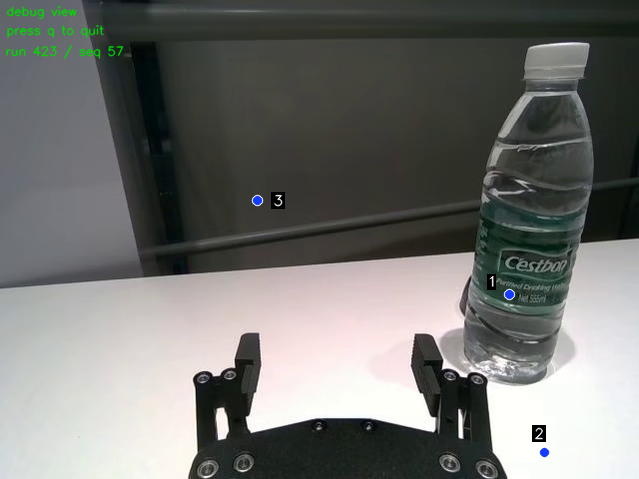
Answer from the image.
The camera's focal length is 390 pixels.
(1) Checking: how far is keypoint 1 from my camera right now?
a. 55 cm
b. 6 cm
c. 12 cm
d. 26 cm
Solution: d
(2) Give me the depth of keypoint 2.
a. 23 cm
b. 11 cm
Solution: a
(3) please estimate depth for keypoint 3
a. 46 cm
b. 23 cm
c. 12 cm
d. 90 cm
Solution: d
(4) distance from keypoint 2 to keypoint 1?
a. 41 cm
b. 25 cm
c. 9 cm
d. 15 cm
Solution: c
